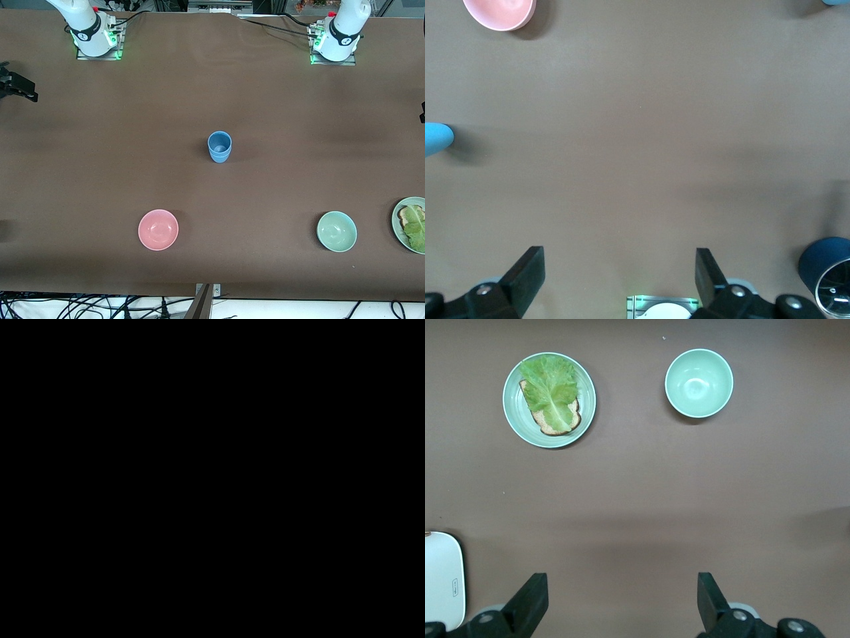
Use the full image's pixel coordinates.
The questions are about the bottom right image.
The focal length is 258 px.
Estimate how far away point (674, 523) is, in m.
0.583
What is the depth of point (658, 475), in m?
0.575
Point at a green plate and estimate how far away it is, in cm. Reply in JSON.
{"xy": [518, 419], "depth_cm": 55.4}
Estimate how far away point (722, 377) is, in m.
0.520
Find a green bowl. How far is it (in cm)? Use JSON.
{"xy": [698, 382], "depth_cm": 54.6}
